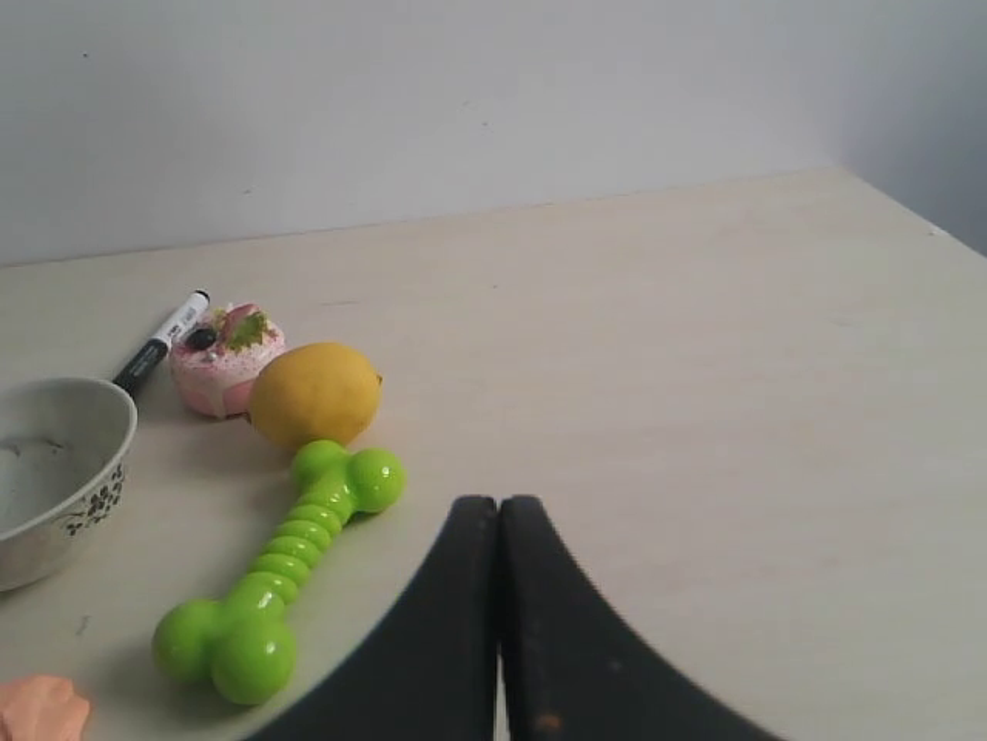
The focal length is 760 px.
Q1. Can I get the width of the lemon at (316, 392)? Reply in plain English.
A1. The lemon at (316, 392) is approximately 2.6 in in width.

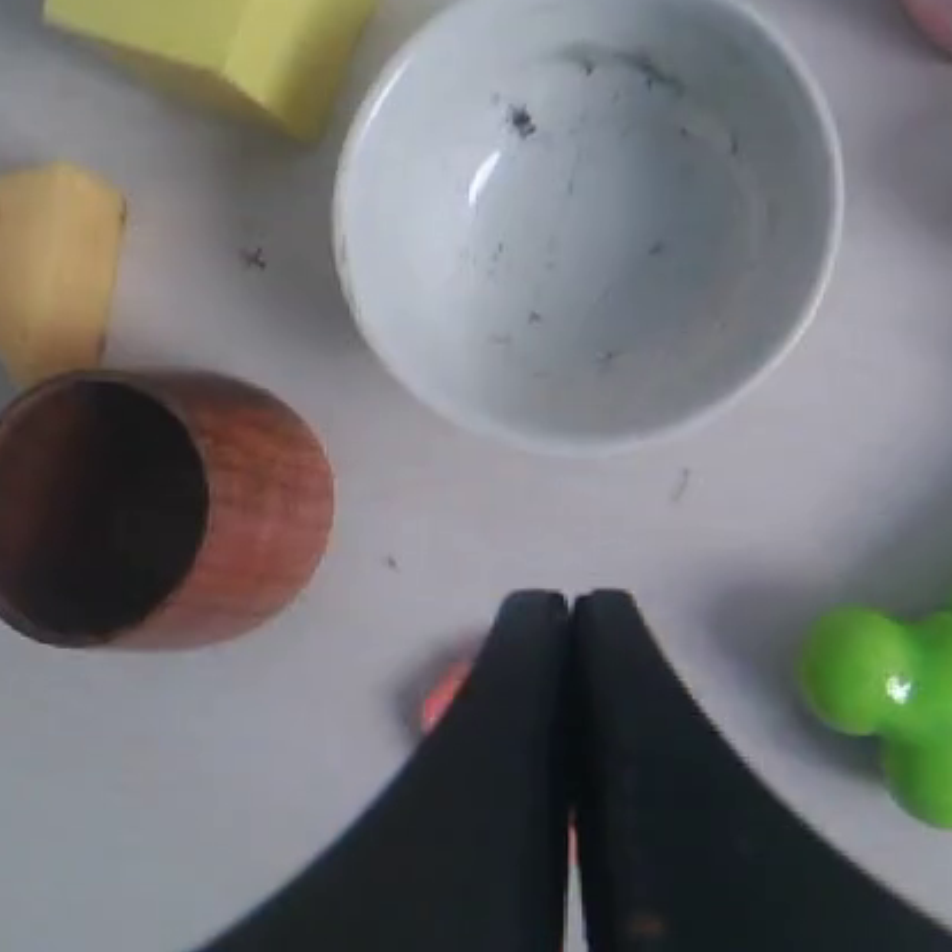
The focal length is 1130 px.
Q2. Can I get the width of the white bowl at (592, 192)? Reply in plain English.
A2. The white bowl at (592, 192) is approximately 4.8 in in width.

